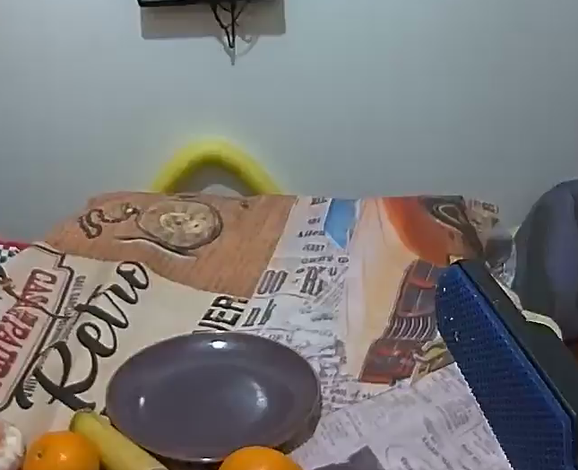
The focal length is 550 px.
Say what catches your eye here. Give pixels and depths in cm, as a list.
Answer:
- purple plate (213, 401): 50.8 cm
- printed cloth (424, 441): 45.4 cm

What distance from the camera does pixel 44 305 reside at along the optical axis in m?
0.65

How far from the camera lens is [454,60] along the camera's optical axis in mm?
1500

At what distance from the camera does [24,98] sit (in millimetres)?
1537

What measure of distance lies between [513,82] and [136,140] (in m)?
1.15

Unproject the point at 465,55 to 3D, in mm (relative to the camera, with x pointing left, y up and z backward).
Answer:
(-526, 493, -1494)

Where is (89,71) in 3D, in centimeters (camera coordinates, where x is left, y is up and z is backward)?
(59.0, 47.5, -151.1)

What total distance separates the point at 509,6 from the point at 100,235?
4.301 ft

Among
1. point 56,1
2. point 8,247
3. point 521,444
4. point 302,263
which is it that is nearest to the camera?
point 521,444

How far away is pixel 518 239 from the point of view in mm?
1631

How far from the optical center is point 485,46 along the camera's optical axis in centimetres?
148.3

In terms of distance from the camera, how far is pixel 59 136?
1.58m

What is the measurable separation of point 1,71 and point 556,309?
181.4 cm

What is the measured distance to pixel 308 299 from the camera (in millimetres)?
689

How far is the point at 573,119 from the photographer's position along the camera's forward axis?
61.76 inches

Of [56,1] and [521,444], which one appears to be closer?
[521,444]

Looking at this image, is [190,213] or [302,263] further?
[190,213]

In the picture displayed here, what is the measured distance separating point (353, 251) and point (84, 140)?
1122 millimetres
